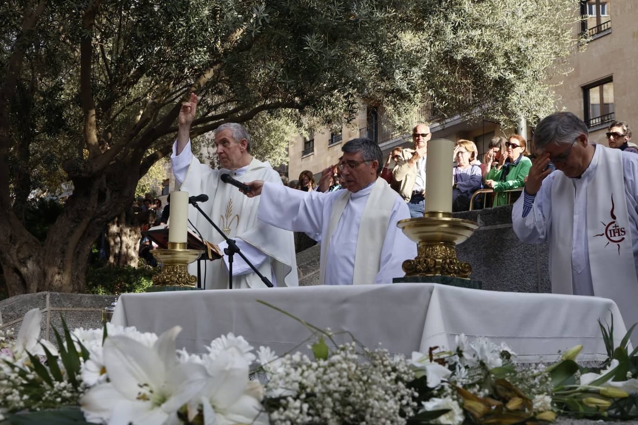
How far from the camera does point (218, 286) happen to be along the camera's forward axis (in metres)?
5.55

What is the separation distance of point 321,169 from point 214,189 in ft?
93.5

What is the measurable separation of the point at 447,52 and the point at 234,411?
41.7 feet

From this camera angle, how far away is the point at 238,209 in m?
5.86

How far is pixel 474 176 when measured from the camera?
954 centimetres

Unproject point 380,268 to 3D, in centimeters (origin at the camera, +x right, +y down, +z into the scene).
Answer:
(33, 30, 418)

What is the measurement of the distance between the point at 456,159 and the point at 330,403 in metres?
8.71

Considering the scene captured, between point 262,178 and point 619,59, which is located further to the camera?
point 619,59

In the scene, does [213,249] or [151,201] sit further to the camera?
[151,201]

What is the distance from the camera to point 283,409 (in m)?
1.48

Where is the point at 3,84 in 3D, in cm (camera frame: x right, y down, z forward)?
(-482, -195, 1187)

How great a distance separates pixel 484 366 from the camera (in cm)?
184

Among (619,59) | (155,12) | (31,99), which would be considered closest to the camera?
(155,12)

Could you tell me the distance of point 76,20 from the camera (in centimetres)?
1009

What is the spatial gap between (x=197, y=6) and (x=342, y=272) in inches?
246

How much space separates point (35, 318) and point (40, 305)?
6.16 meters

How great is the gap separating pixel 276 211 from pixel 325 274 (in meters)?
0.55

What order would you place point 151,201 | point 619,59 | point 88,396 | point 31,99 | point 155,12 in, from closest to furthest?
1. point 88,396
2. point 155,12
3. point 31,99
4. point 151,201
5. point 619,59

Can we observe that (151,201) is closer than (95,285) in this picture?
No

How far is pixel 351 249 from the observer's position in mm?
4445

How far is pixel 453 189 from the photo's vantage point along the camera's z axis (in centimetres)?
977

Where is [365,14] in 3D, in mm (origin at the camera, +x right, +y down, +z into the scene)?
(596, -2552, 10016)

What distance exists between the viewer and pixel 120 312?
347cm
